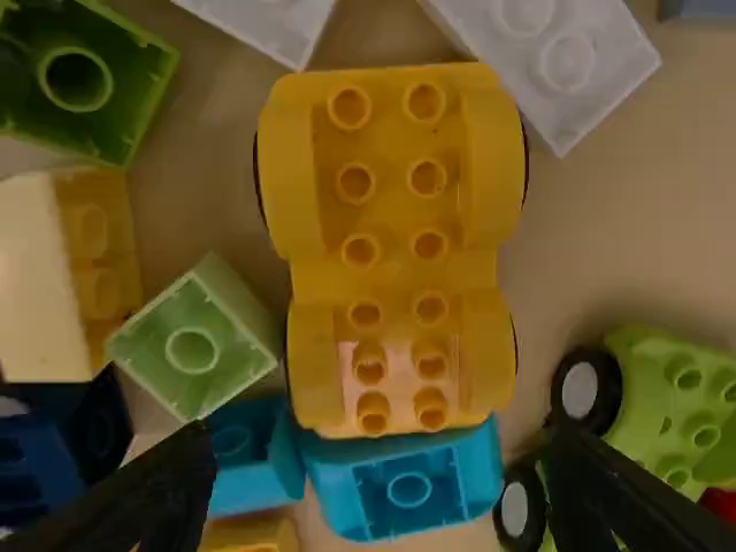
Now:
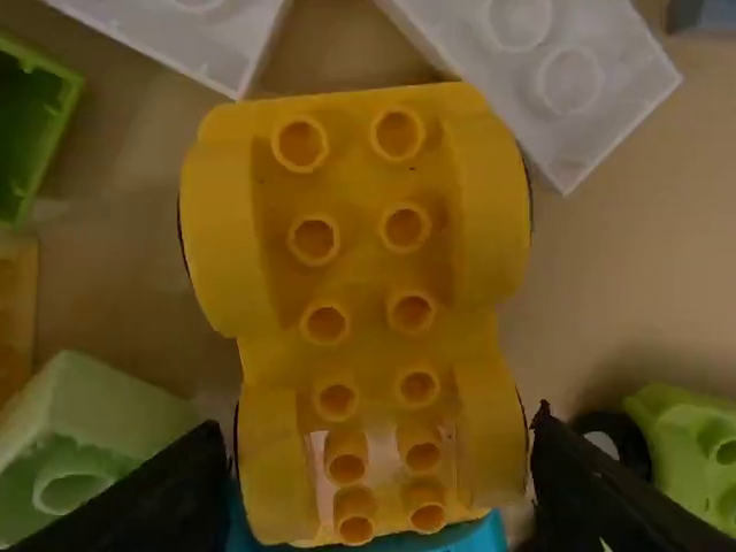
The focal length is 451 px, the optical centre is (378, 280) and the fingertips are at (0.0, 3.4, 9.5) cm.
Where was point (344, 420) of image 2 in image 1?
[370, 332]
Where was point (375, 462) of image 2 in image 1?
[393, 370]
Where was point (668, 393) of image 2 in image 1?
[643, 329]
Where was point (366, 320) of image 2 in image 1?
[392, 251]
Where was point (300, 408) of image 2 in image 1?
[336, 320]
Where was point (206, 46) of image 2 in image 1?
[277, 29]
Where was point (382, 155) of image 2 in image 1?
[412, 119]
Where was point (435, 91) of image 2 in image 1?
[456, 69]
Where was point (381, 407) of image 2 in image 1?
[400, 324]
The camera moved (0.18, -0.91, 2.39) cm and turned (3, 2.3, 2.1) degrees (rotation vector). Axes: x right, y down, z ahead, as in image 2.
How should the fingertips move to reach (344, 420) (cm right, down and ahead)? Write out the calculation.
Same point in image 1: (370, 332)
Lens distortion: small
With the camera's turn undone = (370, 332) rotated by (-3, -2.3, -2.1) degrees = (354, 357)
Disparity in y = 357 − 420 = -63 px
Pixels from centre = 357 − 280 = 77 px
Depth = (focal length × move down − pixels from centre × move ahead) ÷ disparity = (451 × (-0.91) − 77 × 2.39) ÷ (-63) = (-410.41 − 184.03) ÷ (-63) = -594.44 ÷ (-63) = 9.4 cm
Right of the camera = (x − centre x) × depth ÷ focal length = (344 − 378) × 9.4 ÷ 451 = -0.7 cm
Down from the camera = (y − centre y) × depth ÷ focal length = (420 − 280) × 9.4 ÷ 451 = 2.9 cm
Offset = (right, down, depth) − fingertips = (-0.7, 2.9, 9.4) − (0.0, 3.4, 9.5) = (-0.7, -0.5, -0.1) cm
Between the fingers? yes
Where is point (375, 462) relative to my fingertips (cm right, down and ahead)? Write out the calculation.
Same point in image 1: (393, 370)
Lens distortion: small
With the camera's turn undone = (393, 370) rotated by (-3, -2.3, -2.1) degrees = (379, 394)
Disparity in y = 394 − 462 = -68 px
Pixels from centre = 394 − 280 = 114 px
Depth = (focal length × move down − pixels from centre × move ahead) ÷ disparity = (451 × (-0.91) − 114 × 2.39) ÷ (-68) = (-410.41 − 272.46) ÷ (-68) = -682.87 ÷ (-68) = 10.0 cm
Right of the camera = (x − centre x) × depth ÷ focal length = (375 − 378) × 10.0 ÷ 451 = -0.1 cm
Down from the camera = (y − centre y) × depth ÷ focal length = (462 − 280) × 10.0 ÷ 451 = 4.0 cm
Offset = (right, down, depth) − fingertips = (-0.1, 4.0, 10.0) − (0.0, 3.4, 9.5) = (-0.1, 0.6, 0.5) cm
Between the fingers? yes
